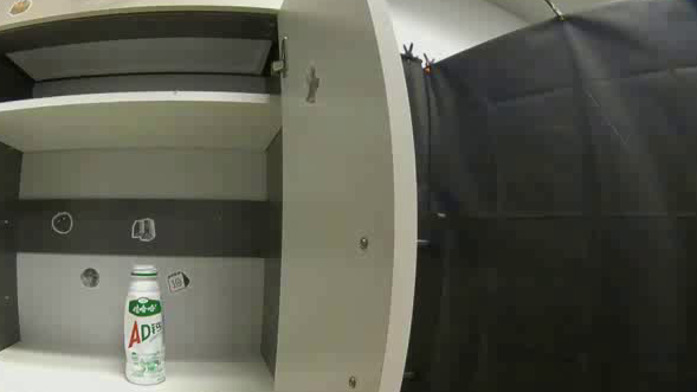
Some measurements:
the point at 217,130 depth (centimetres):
57
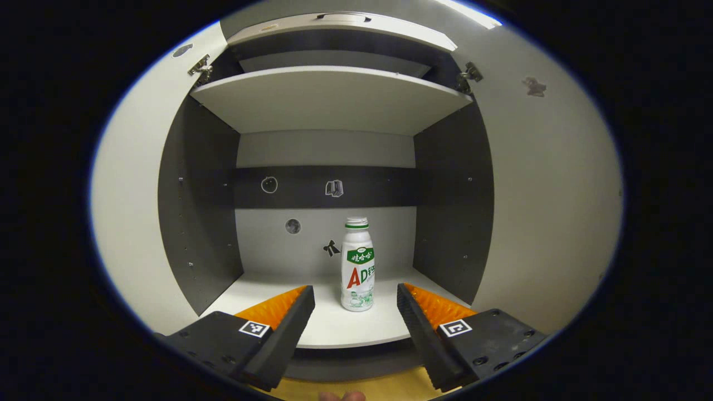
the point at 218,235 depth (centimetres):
30
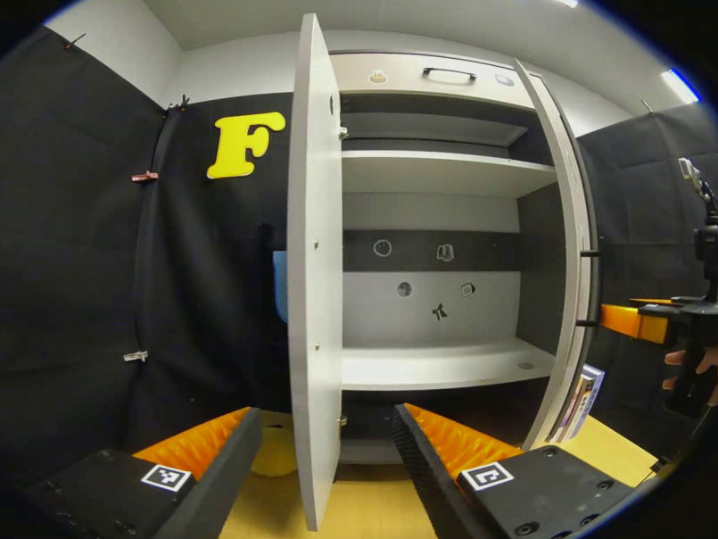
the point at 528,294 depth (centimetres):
68
